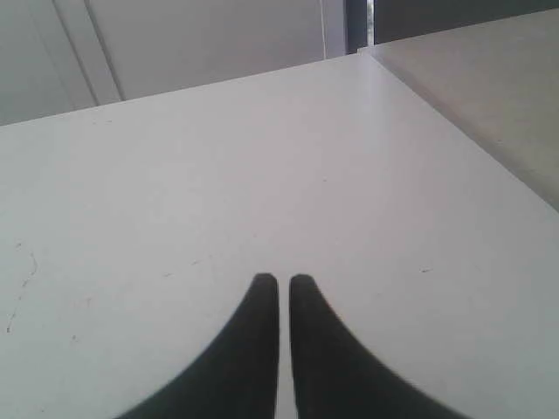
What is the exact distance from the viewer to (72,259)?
1.271 feet

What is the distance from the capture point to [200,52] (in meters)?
0.997

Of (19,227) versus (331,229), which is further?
(19,227)

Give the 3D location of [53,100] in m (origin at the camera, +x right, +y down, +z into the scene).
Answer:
(-0.518, -0.208, 1.002)

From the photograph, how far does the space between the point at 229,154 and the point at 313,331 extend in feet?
1.402

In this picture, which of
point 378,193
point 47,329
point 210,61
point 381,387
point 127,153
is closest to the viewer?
point 381,387

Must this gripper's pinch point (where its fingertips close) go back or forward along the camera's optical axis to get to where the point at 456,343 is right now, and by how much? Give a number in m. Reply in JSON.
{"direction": "forward", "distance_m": 0.152}

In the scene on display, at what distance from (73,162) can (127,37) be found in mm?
525

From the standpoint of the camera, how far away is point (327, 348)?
76 millimetres

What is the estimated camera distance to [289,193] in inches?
16.64

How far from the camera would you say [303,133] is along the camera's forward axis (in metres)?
0.515

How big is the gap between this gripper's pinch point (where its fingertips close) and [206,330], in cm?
20.3

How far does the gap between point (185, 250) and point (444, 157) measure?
27.0 centimetres

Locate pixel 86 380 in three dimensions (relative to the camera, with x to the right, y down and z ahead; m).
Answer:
(-0.127, 0.126, 0.288)

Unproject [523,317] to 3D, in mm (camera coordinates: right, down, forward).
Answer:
(158, 82, 280)

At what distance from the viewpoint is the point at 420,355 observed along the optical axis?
0.881 feet

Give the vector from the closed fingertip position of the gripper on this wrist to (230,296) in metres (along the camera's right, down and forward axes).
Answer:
(-0.038, 0.047, 0.207)

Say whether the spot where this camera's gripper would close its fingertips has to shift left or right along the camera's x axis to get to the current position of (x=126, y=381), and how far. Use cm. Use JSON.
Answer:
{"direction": "left", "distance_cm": 10.0}

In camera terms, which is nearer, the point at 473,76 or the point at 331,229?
the point at 331,229

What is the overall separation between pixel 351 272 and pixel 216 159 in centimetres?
23.0

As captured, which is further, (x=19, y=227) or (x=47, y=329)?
(x=19, y=227)

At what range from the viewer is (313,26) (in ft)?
3.310

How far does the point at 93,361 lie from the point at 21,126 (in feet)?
1.605

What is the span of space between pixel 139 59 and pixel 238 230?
0.738m

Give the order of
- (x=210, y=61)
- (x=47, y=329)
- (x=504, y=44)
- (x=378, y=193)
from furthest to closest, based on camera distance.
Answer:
(x=210, y=61), (x=504, y=44), (x=378, y=193), (x=47, y=329)

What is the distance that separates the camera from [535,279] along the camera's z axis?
302mm

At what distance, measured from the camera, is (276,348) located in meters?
0.094
